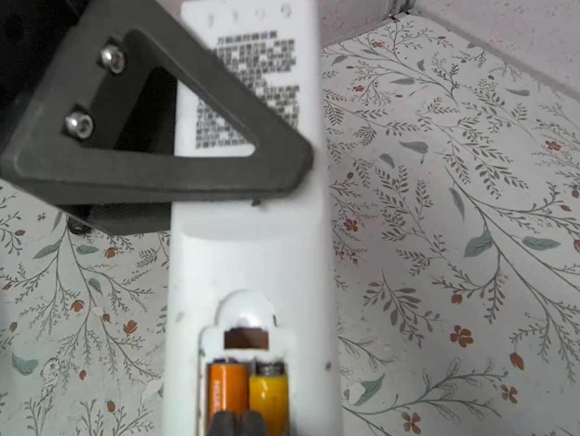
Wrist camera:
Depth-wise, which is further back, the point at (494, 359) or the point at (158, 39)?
the point at (494, 359)
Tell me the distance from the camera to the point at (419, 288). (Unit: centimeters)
36.2 centimeters
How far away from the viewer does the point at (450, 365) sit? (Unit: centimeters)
32.4 centimeters
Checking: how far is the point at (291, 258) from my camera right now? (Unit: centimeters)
11.0 centimeters
